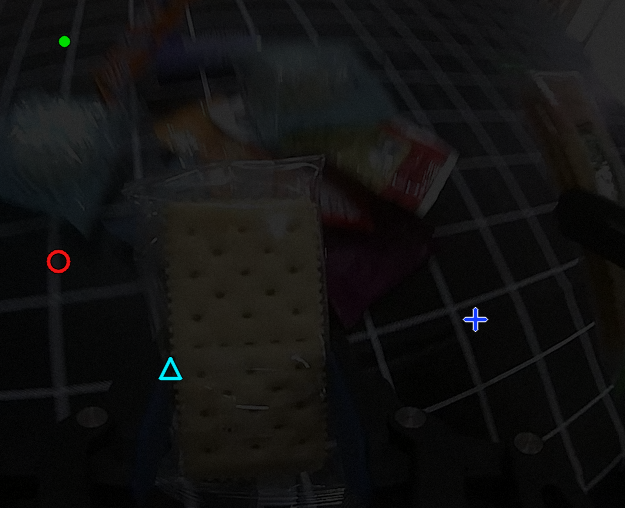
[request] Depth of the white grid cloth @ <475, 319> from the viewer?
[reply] 20.9 centimetres.
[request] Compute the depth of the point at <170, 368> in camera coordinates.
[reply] 9.1 centimetres.
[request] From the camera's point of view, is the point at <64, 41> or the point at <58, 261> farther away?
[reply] The point at <64, 41>.
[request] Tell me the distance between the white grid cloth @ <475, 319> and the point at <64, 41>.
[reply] 35.3 centimetres.
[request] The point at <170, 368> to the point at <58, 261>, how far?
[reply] 12.4 centimetres.
